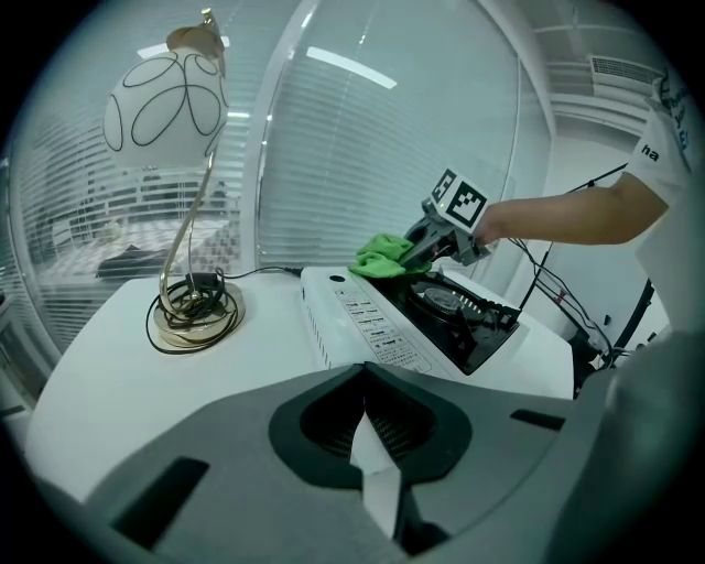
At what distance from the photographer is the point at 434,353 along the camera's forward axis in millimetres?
141

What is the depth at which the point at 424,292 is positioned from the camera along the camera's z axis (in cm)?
26.5

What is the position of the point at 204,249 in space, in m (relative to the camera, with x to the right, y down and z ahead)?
(-0.357, -0.076, 0.303)

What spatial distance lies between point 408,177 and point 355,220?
0.219 m

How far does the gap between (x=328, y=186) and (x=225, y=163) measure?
246 mm

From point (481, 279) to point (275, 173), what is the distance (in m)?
1.646

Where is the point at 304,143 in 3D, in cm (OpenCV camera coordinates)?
(-12.3, -32.3, 31.1)

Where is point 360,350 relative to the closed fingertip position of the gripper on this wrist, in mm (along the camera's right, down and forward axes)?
(-5, 4, 21)

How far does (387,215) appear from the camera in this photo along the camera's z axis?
0.491 meters

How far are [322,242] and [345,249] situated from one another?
7.4 cm

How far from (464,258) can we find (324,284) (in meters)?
0.247

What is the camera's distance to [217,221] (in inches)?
11.58

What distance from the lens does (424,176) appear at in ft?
1.538

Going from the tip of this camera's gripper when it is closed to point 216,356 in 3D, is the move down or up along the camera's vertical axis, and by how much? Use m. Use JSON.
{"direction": "down", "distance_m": 0.043}

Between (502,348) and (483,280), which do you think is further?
(483,280)

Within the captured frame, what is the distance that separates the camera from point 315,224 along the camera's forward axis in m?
0.419

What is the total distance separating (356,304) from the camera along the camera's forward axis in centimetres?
19.1

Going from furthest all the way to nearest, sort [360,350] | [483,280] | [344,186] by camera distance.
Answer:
[483,280]
[344,186]
[360,350]

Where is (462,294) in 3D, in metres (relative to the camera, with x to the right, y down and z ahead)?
(0.195, 0.023, 0.280)

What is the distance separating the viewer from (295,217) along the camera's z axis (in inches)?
15.37

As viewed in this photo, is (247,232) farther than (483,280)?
No

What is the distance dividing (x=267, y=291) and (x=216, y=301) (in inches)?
4.52

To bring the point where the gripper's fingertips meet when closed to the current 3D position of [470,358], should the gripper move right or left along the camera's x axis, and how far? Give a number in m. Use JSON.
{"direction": "right", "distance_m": 0.105}

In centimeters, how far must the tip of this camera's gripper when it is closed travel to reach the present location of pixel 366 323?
5.5

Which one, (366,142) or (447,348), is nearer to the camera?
(447,348)

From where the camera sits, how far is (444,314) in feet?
0.655

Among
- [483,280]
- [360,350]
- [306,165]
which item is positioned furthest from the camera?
[483,280]
